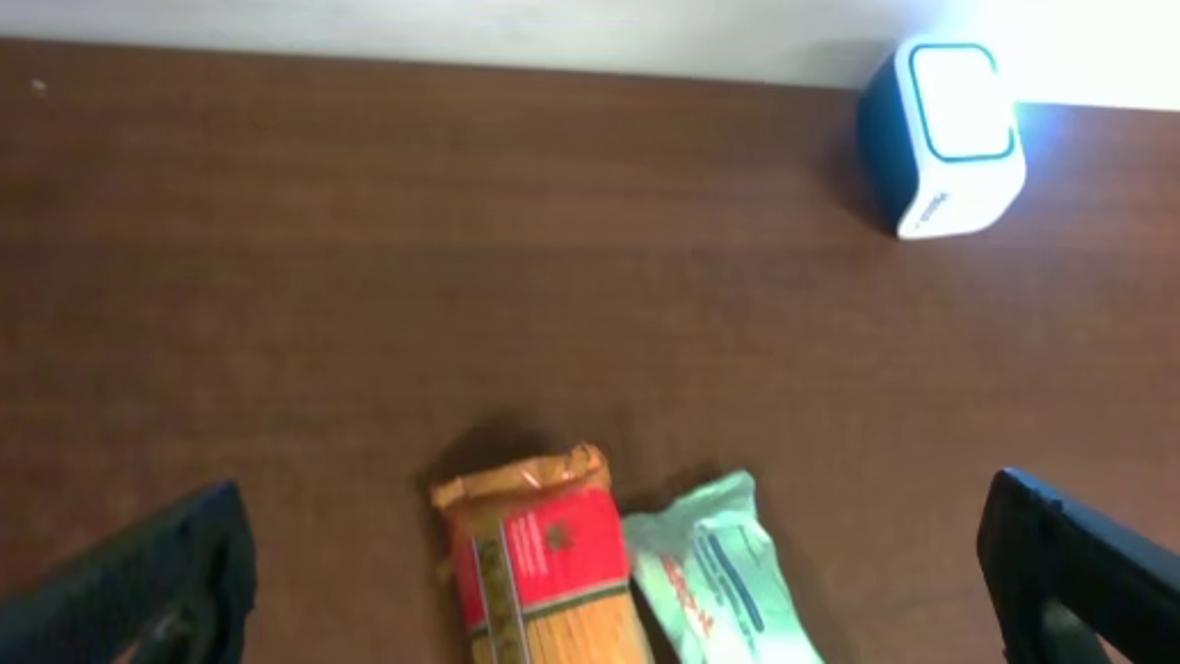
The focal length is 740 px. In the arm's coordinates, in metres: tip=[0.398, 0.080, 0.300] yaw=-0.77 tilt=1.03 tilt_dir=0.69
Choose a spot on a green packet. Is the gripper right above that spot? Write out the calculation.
Green packet: pixel (701, 548)
Where the gripper would land: (503, 662)
Error right in the picture ≈ 0.091 m
Error up in the picture ≈ 0.050 m
Picture right, in the arm's axes = (cos(yaw), sin(yaw)) = (cos(-0.77), sin(-0.77)) = (0.718, -0.696)
Picture up, in the arm's axes = (-sin(yaw), cos(yaw)) = (0.696, 0.718)
Move = error right × picture right + error up × picture up = 0.091 × (0.718, -0.696) + 0.050 × (0.696, 0.718) = (0.100, -0.027) m
Goal = tip + move = (0.398, 0.080) + (0.100, -0.027) = (0.498, 0.053) m
Length of the move = √(0.100² + (-0.027)²) = 0.104 m
Lined up (within 0.02 m)? 0.104 ≥ 0.02, so no
